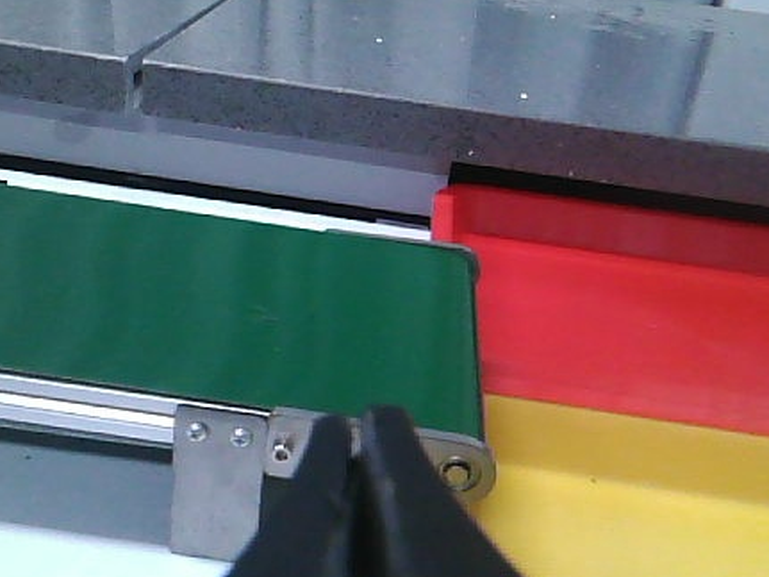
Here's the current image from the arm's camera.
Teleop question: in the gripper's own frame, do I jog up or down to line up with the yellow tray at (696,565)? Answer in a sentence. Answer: For pointing at the yellow tray at (696,565), the required vertical shift in the gripper frame is down.
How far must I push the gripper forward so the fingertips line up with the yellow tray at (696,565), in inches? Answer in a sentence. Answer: Only counting the approach direction, the yellow tray at (696,565) is forward of the fingertip plane by 7.5 in.
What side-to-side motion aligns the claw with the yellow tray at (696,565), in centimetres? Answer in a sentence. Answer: The horizontal offset in the image from the tool tip to the yellow tray at (696,565) is 13.5 cm right.
